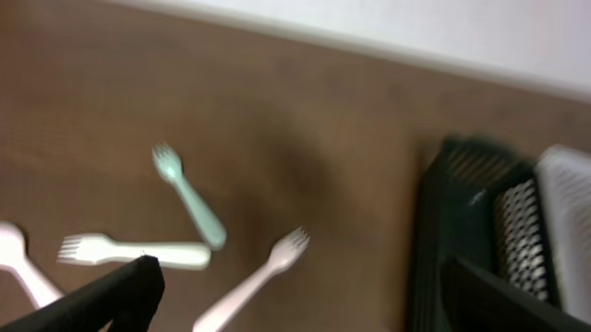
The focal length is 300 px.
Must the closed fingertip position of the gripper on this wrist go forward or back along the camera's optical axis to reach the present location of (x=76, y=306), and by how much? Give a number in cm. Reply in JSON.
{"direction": "back", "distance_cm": 3.1}

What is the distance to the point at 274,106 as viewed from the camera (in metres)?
0.467

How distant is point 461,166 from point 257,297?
31.0cm

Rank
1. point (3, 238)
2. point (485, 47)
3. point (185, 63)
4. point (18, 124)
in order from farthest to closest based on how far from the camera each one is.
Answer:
1. point (485, 47)
2. point (185, 63)
3. point (18, 124)
4. point (3, 238)

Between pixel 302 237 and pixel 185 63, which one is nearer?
pixel 302 237

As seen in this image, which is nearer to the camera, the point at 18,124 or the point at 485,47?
the point at 18,124

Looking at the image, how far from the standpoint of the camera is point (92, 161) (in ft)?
1.247

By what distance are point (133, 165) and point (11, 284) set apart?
0.167 m

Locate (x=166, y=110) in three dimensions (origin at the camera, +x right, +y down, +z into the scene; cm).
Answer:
(-19.1, -8.2, 43.5)

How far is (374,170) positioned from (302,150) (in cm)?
10.8

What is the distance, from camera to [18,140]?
379 millimetres

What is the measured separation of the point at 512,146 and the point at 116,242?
0.601m

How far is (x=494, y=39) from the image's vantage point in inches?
20.38

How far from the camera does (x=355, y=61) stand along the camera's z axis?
1.787ft

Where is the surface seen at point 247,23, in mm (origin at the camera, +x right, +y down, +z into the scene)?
(-95, -265, 553)

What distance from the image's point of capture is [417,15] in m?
0.499

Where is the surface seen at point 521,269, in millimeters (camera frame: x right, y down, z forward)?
(256, 118, 340)

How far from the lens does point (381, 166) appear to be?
44.1 centimetres

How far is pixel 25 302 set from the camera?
29.8 cm

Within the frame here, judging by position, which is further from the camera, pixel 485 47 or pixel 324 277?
pixel 485 47

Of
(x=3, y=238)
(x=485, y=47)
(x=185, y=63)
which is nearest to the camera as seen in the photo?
(x=3, y=238)

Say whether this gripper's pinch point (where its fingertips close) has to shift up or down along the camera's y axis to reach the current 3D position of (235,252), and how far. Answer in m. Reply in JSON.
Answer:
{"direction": "down", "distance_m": 0.067}

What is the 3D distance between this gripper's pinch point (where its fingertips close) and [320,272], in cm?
27.6

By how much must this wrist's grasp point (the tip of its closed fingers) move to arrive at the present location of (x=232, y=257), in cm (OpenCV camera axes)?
(-7.5, 7.2, 25.3)

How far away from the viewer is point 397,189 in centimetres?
42.6

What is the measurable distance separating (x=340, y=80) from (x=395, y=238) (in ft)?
0.910

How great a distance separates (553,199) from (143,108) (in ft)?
1.781
